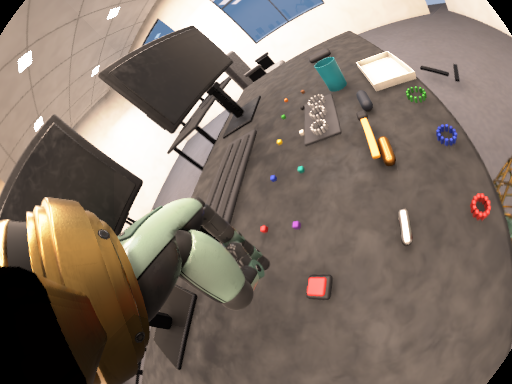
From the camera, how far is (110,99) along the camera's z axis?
150.37 inches

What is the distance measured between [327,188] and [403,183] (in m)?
0.13

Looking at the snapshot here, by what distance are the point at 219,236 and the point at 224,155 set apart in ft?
1.78

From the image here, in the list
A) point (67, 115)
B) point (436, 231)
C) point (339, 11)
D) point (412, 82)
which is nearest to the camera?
point (436, 231)

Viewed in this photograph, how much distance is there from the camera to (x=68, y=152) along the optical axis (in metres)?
0.25

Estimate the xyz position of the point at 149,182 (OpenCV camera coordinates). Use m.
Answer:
(-3.095, -0.276, 4.632)

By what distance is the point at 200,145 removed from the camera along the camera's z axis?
4144mm

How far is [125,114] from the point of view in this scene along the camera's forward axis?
13.877 ft

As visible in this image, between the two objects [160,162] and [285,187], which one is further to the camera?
[160,162]

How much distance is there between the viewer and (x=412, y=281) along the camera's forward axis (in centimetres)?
13.6

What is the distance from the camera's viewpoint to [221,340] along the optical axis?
25.7 cm

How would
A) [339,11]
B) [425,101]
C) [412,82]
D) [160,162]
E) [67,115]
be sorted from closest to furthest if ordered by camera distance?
[425,101], [412,82], [339,11], [67,115], [160,162]

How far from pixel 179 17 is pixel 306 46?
2845mm

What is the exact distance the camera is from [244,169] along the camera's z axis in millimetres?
500

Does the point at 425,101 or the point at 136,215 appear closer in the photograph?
the point at 425,101

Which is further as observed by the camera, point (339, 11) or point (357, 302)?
point (339, 11)

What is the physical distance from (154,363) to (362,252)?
2.144 ft

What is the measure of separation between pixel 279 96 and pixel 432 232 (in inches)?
26.81

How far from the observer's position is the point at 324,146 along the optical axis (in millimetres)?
352

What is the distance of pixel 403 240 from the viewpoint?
160 millimetres

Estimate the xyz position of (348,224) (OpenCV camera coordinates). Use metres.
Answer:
(0.135, 0.047, 0.238)

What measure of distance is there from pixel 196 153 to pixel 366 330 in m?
4.27

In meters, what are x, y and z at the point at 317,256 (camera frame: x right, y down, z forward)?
(0.091, 0.095, 0.245)
